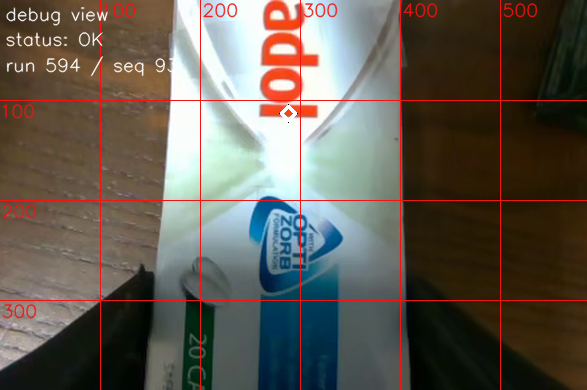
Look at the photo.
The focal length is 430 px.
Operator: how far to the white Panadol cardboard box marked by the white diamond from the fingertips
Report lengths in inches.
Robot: 1.7 in
